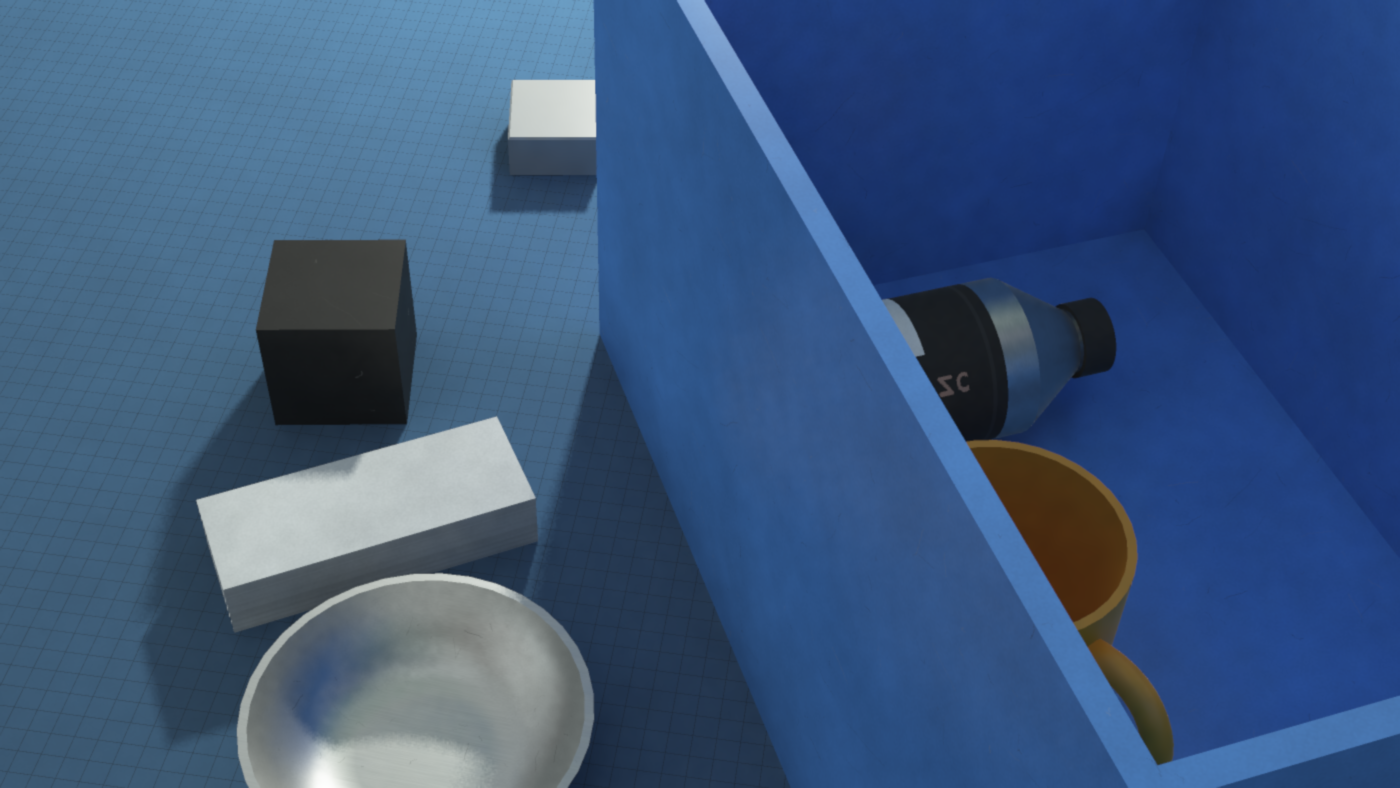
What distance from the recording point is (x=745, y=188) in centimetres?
49.8

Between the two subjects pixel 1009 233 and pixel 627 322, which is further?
pixel 1009 233

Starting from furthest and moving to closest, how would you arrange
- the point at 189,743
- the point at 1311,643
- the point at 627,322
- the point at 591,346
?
the point at 591,346
the point at 627,322
the point at 1311,643
the point at 189,743

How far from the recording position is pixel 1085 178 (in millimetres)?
761

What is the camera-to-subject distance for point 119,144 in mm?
824

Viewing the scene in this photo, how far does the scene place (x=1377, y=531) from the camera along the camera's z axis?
2.211ft

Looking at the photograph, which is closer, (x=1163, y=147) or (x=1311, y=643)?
(x=1311, y=643)

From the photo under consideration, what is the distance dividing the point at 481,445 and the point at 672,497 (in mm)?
75

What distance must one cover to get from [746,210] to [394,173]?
1.155 feet

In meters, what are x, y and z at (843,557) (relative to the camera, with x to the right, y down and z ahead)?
(0.039, 0.044, 0.482)

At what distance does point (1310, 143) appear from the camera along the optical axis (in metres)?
0.664

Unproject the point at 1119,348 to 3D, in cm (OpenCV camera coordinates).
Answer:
(17.5, -1.9, 74.1)

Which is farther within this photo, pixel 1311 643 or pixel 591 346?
pixel 591 346

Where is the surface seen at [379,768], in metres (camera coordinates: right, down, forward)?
(-0.106, 0.124, 0.587)

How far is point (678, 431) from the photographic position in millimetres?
641

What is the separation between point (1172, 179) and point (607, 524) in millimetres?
293

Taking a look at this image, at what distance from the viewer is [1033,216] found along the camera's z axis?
767mm

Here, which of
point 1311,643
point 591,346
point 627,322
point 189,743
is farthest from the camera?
point 591,346

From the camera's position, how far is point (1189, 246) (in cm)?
76.2

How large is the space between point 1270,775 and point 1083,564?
24.8 cm

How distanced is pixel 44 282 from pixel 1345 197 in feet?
1.732

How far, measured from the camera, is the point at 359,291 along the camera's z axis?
26.80 inches

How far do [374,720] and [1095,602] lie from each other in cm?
24.5
